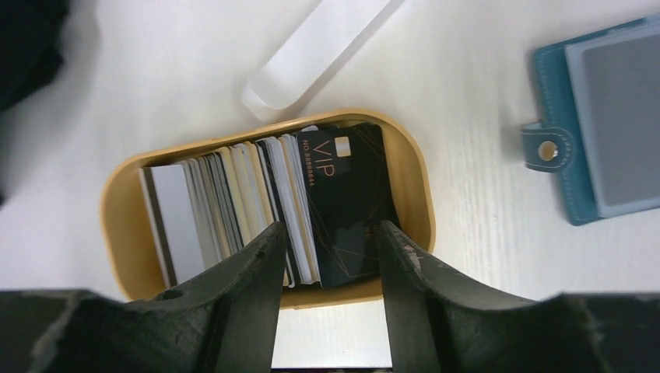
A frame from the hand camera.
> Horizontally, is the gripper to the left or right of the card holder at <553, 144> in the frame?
Left.
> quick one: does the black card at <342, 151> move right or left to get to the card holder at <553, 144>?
Right.
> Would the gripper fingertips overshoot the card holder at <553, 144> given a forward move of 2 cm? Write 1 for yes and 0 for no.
0
